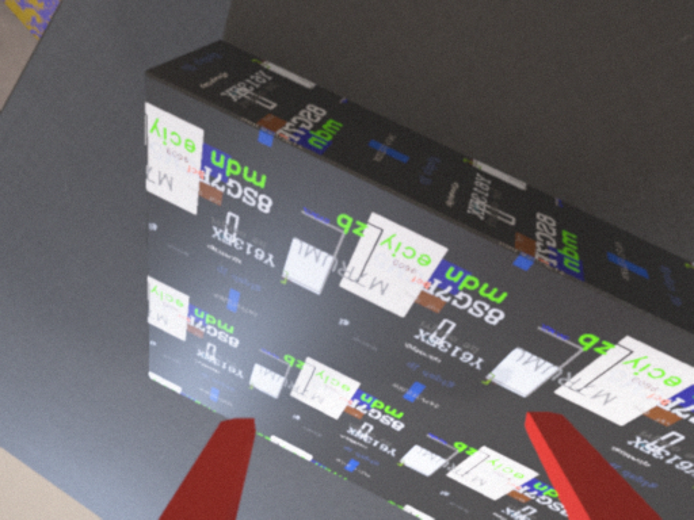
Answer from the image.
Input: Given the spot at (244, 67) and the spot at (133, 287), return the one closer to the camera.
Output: the spot at (244, 67)
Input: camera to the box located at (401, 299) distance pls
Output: 5.1 in
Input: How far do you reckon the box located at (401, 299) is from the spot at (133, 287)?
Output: 6.8 in
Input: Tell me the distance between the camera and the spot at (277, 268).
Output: 5.4 in
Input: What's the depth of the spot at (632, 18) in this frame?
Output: 4.0 in
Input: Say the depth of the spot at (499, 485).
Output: 6.7 in
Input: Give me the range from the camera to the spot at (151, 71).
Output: 4.4 in
